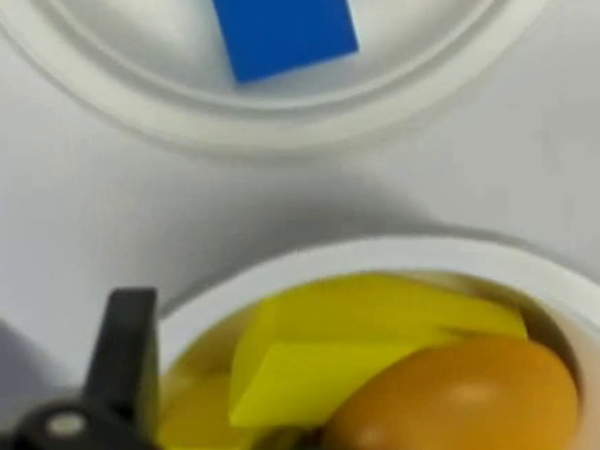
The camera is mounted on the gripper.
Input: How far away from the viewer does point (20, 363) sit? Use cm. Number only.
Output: 30
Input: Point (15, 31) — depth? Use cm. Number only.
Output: 25
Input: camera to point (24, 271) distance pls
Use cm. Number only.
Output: 28
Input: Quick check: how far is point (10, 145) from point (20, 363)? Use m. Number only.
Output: 0.07
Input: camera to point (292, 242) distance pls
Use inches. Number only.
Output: 11
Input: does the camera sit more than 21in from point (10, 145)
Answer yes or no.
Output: No
